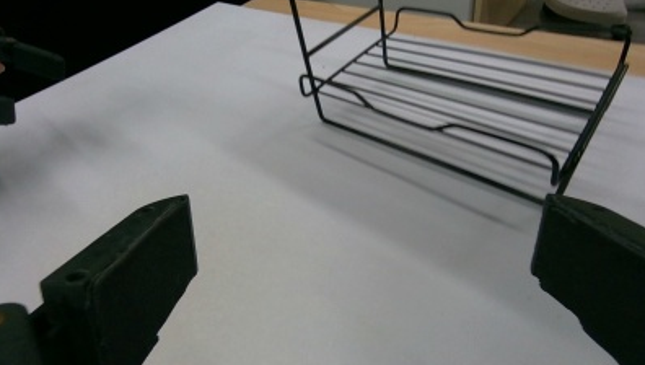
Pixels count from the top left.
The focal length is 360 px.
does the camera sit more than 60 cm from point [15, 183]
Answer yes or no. no
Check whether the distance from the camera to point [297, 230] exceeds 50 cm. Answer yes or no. no
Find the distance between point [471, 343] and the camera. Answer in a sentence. Seen from the camera, point [471, 343] lies at a depth of 17.3 cm.
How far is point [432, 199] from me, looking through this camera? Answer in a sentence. The estimated depth of point [432, 199] from the camera is 24.0 cm.
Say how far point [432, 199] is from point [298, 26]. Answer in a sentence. Point [298, 26] lies at a distance from point [432, 199] of about 16.2 cm.
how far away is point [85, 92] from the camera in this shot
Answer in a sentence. The distance between the lens and point [85, 92] is 47.8 cm.
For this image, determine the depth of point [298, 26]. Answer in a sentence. Judging by eye, point [298, 26] is 26.7 cm from the camera.
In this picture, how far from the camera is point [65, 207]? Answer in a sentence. The z-distance from the camera to point [65, 207] is 31.1 cm.
